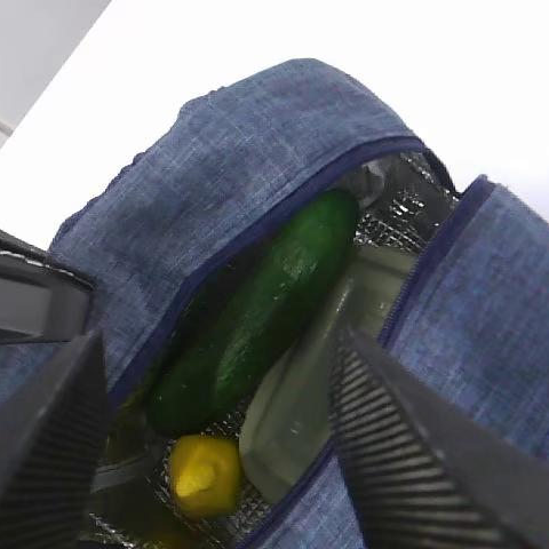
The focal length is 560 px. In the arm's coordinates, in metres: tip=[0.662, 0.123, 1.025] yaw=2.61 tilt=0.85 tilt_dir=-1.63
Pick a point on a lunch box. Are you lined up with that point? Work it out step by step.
Lunch box: pixel (309, 383)
Going straight down, the gripper lands at: (395, 407)
Offset right in the picture ≈ -0.013 m
Offset up in the picture ≈ 0.006 m
Picture right, in the arm's axes = (cos(yaw), sin(yaw)) = (cos(2.61), sin(2.61)) = (-0.862, 0.507)
Picture up, in the arm's axes = (-sin(yaw), cos(yaw)) = (-0.507, -0.862)
Move = offset right × picture right + offset up × picture up = -0.013 × (-0.862, 0.507) + 0.006 × (-0.507, -0.862) = (0.008, -0.012) m
New position = tip + move = (0.662, 0.123) + (0.008, -0.012) = (0.670, 0.111) m
Distance to move = √(0.008² + (-0.012)²) = 0.014 m
Lined up (within 0.02 m)? 0.014 < 0.02, so yes
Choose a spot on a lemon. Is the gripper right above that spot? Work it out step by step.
Lemon: pixel (197, 471)
Going straight down, the gripper lands at: (395, 407)
Offset right in the picture ≈ -0.065 m
Offset up in the picture ≈ -0.028 m
Picture right, in the arm's axes = (cos(yaw), sin(yaw)) = (cos(2.61), sin(2.61)) = (-0.862, 0.507)
Picture up, in the arm's axes = (-sin(yaw), cos(yaw)) = (-0.507, -0.862)
Move = offset right × picture right + offset up × picture up = -0.065 × (-0.862, 0.507) + (-0.028) × (-0.507, -0.862) = (0.070, -0.009) m
New position = tip + move = (0.662, 0.123) + (0.070, -0.009) = (0.732, 0.114) m
Distance to move = √(0.070² + (-0.009)²) = 0.071 m
Lined up (within 0.02 m)? 0.071 ≥ 0.02, so no
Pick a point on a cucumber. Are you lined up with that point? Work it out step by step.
Cucumber: pixel (252, 315)
Going straight down, the gripper lands at: (395, 407)
Offset right in the picture ≈ -0.028 m
Offset up in the picture ≈ 0.031 m
Picture right, in the arm's axes = (cos(yaw), sin(yaw)) = (cos(2.61), sin(2.61)) = (-0.862, 0.507)
Picture up, in the arm's axes = (-sin(yaw), cos(yaw)) = (-0.507, -0.862)
Move = offset right × picture right + offset up × picture up = -0.028 × (-0.862, 0.507) + 0.031 × (-0.507, -0.862) = (0.008, -0.041) m
New position = tip + move = (0.662, 0.123) + (0.008, -0.041) = (0.670, 0.082) m
Distance to move = √(0.008² + (-0.041)²) = 0.042 m
Lined up (within 0.02 m)? 0.042 ≥ 0.02, so no
